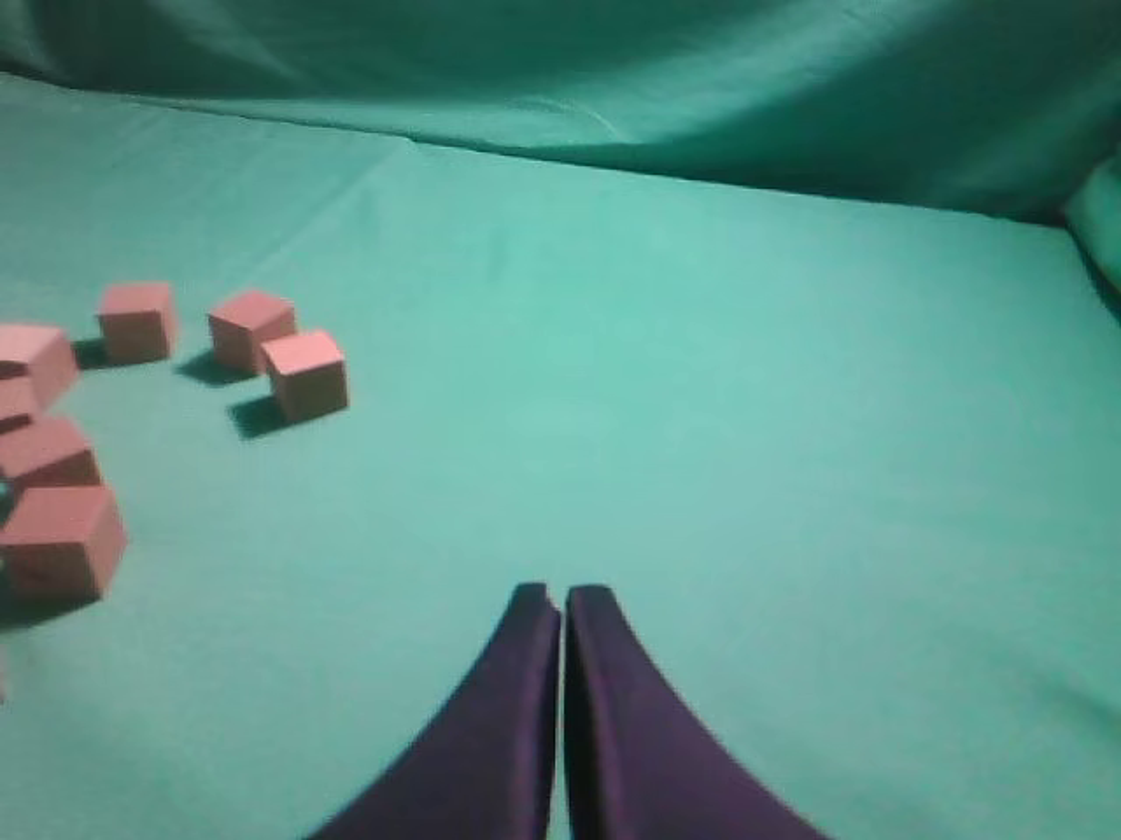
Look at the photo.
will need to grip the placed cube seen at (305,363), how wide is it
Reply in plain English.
Around 33mm, I'd say.
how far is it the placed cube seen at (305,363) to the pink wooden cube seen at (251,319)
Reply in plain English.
Around 54mm, point to point.
